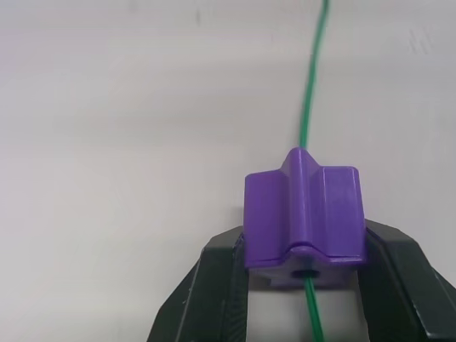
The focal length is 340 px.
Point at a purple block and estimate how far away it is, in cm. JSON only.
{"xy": [304, 225], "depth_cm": 7.9}
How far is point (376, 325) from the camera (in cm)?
7.6
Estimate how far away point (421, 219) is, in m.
0.105
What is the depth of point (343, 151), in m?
0.120
